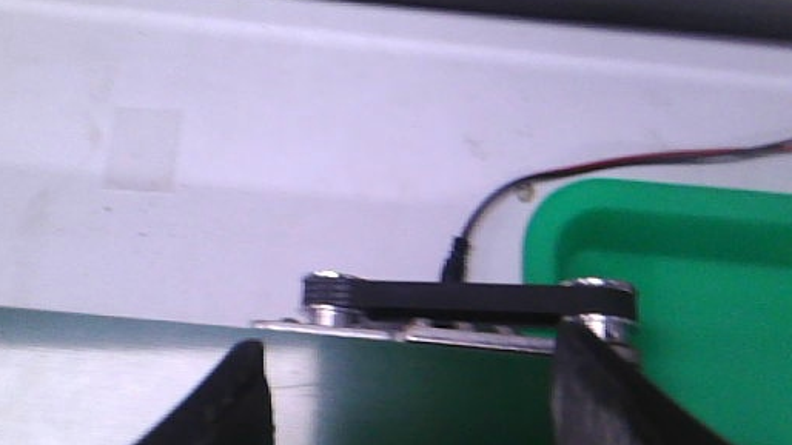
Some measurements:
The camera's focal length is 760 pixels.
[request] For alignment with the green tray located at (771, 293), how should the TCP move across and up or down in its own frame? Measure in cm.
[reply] 15.5 cm right / 9.1 cm down
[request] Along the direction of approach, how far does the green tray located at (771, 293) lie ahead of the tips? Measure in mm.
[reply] roughly 198 mm
